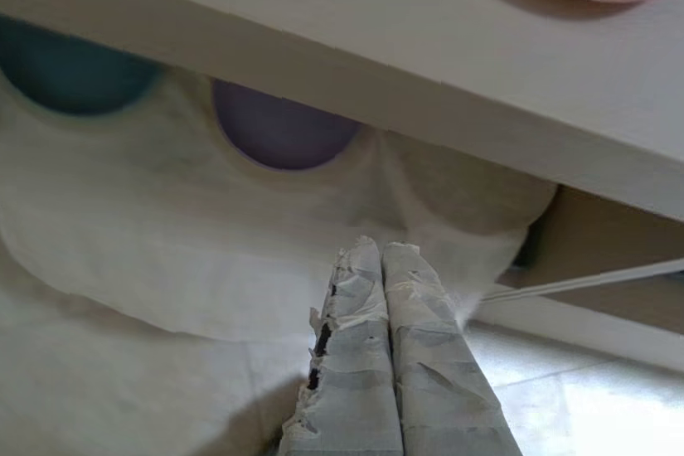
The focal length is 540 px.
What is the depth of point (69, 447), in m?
1.069
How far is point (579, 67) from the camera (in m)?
0.319
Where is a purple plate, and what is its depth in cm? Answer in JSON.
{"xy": [288, 136], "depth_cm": 72.8}
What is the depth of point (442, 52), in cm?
30.0
